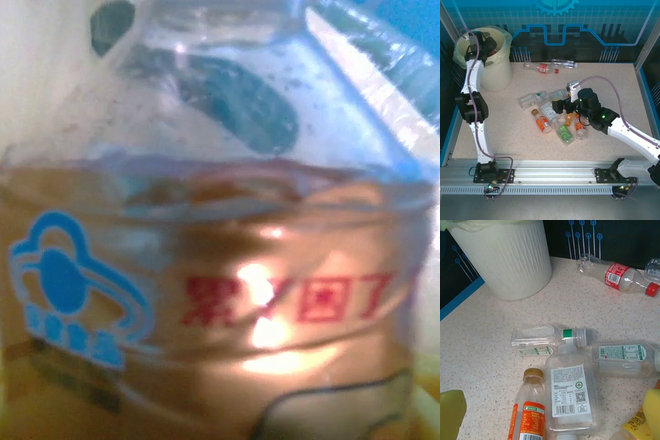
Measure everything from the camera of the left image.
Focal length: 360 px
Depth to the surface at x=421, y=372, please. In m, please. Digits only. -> 0.072
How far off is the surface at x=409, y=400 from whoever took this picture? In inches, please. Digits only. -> 2.5
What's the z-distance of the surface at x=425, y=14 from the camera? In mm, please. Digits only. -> 138
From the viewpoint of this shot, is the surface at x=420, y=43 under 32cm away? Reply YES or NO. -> YES
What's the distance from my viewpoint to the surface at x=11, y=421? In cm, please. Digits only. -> 5.7
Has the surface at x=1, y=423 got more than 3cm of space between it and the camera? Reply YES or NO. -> YES
